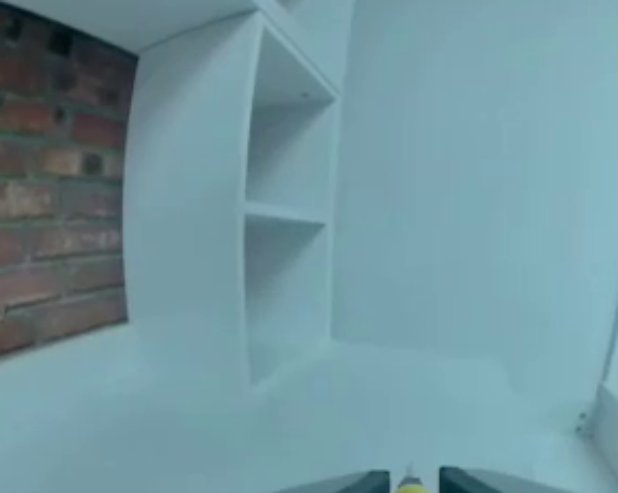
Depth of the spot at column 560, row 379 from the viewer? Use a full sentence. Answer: Looking through the camera, the spot at column 560, row 379 is about 65.9 centimetres away.
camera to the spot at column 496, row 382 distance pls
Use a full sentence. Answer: The spot at column 496, row 382 sits 43.2 centimetres from the camera.
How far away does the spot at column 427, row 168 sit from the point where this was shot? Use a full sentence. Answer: The spot at column 427, row 168 sits 83.3 centimetres from the camera.
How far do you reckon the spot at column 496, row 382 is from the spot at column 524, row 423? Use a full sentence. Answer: The segment joining the spot at column 496, row 382 and the spot at column 524, row 423 has a length of 14.1 centimetres.
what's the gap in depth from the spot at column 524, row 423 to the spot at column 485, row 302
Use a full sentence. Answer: The difference in camera distance, the spot at column 485, row 302 minus the spot at column 524, row 423, is 31.4 centimetres.
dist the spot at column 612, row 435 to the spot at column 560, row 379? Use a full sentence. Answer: Measured point to point, the spot at column 612, row 435 and the spot at column 560, row 379 are 40.3 centimetres apart.
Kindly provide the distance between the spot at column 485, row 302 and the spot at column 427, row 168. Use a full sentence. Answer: The distance from the spot at column 485, row 302 to the spot at column 427, row 168 is 39.4 centimetres.
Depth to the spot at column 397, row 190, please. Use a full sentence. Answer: Looking through the camera, the spot at column 397, row 190 is about 86.8 centimetres away.
